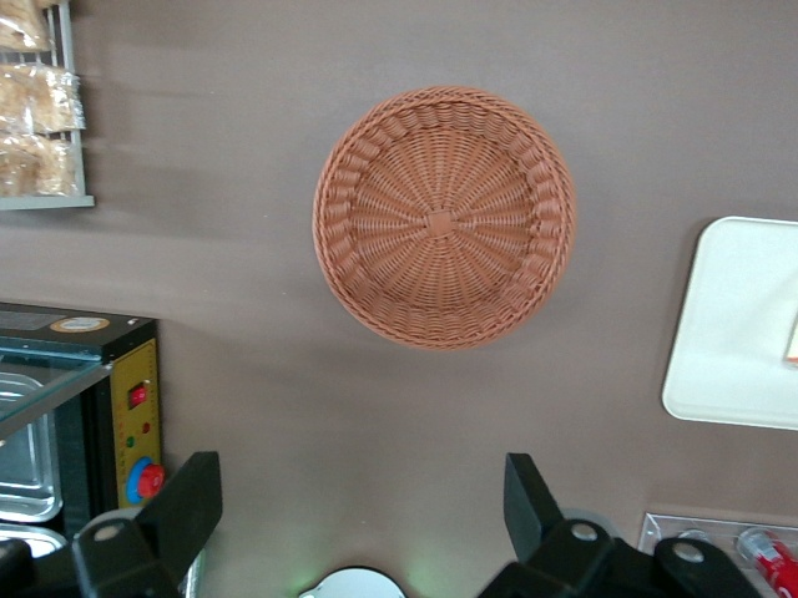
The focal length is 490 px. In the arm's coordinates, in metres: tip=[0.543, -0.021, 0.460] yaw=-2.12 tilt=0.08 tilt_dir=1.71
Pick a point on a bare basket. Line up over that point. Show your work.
Bare basket: pixel (444, 214)
Going straight down, the gripper lands at: (411, 270)
Gap right in the picture ≈ 0.040 m
Gap up in the picture ≈ 0.068 m
Picture right, in the arm's axes = (cos(yaw), sin(yaw)) = (cos(-2.12), sin(-2.12)) = (-0.522, -0.853)
Picture up, in the arm's axes = (-sin(yaw), cos(yaw)) = (0.853, -0.522)
Move = gap right · picture right + gap up · picture up = 0.040 · (-0.522, -0.853) + 0.068 · (0.853, -0.522) = (0.037, -0.070) m
Goal = tip + move = (0.543, -0.021) + (0.037, -0.070) = (0.580, -0.091) m
Length of the move = √(0.037² + (-0.070)²) = 0.079 m
Already lined up (within 0.02 m)? 0.079 ≥ 0.02, so no
